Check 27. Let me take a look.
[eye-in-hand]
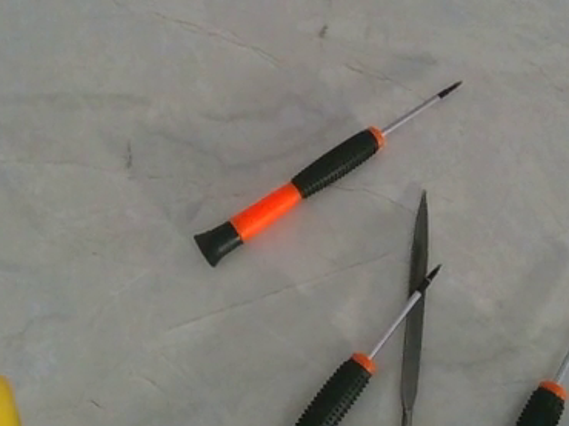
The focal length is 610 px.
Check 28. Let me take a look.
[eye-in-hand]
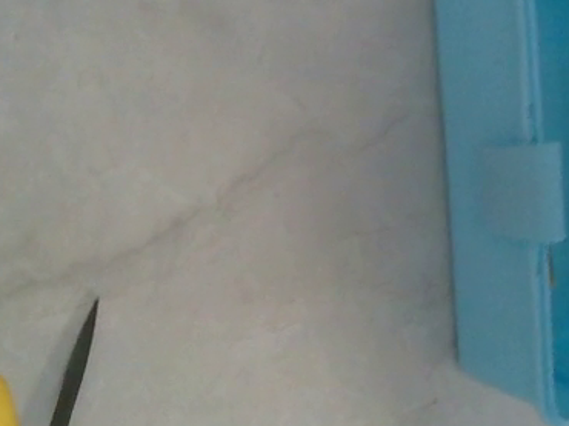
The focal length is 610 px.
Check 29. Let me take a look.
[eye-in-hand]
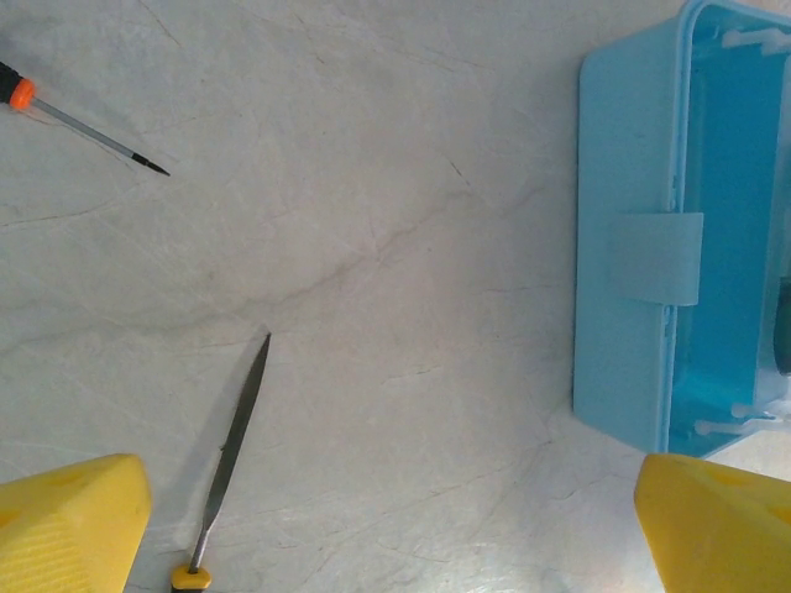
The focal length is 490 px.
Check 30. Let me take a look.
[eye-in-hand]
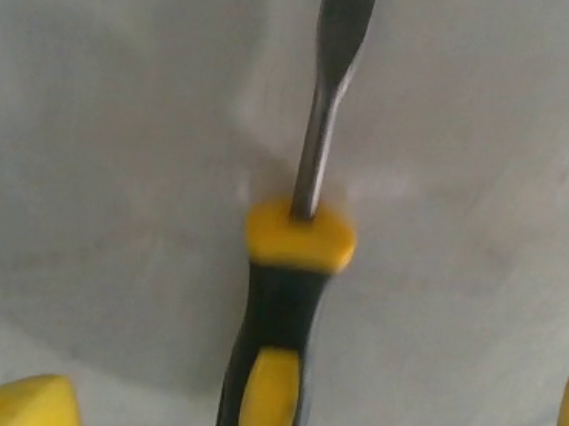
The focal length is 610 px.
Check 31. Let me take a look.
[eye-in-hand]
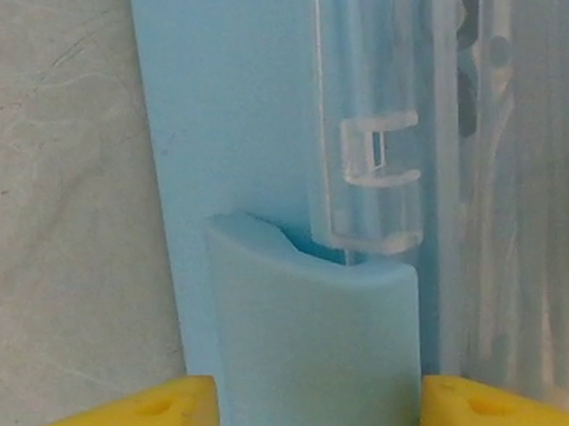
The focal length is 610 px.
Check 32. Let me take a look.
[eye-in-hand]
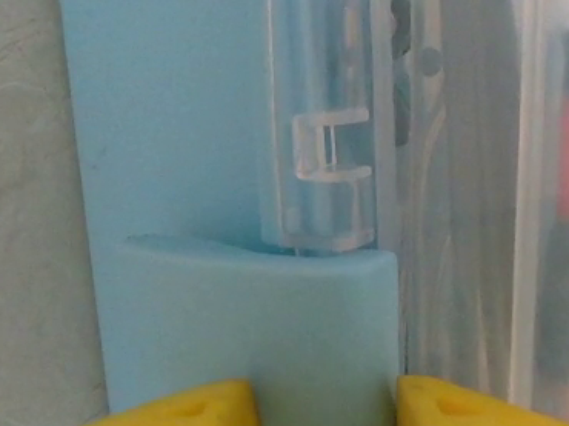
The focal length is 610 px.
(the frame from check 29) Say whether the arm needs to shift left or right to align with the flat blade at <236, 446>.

Left

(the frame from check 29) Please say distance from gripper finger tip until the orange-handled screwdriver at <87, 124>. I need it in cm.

18.0 centimetres

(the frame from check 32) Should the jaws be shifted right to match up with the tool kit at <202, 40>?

No

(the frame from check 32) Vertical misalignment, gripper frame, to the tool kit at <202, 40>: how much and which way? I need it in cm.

4.8 centimetres up

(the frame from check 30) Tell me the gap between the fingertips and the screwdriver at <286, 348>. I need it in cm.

1.1 centimetres

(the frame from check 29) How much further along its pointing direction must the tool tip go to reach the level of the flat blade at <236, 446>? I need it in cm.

10.7 centimetres

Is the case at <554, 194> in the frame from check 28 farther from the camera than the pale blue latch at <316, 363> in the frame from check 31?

Yes

